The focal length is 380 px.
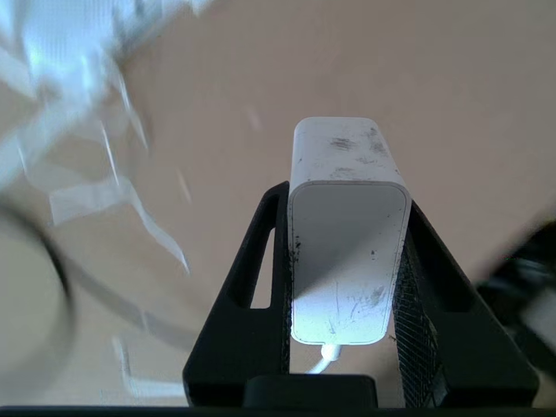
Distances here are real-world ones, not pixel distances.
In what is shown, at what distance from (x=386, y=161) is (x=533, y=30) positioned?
0.446 m

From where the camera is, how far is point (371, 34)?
414 mm

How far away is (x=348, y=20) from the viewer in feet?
1.361

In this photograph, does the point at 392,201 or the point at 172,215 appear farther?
the point at 172,215

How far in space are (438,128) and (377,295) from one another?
36.1 centimetres

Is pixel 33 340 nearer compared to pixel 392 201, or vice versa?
pixel 392 201

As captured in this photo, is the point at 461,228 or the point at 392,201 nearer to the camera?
the point at 392,201

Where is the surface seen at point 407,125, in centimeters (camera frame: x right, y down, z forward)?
(14.5, -9.3, 41.3)

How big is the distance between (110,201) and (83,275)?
0.088m

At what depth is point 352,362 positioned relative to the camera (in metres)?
0.399

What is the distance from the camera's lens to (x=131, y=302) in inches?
16.74

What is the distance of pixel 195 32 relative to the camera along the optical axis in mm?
422

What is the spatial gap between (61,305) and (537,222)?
542mm

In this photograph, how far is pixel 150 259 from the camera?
1.393ft

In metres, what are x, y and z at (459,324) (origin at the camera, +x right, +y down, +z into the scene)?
(0.037, 0.023, 0.073)

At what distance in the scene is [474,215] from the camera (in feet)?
1.342

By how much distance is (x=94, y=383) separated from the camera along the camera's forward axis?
42.6cm

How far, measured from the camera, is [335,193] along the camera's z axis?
0.294 ft

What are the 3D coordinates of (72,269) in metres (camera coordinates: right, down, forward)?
(-0.226, 0.068, 0.428)

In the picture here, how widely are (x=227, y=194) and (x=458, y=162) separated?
0.263 meters

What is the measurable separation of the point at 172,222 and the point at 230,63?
0.186 metres
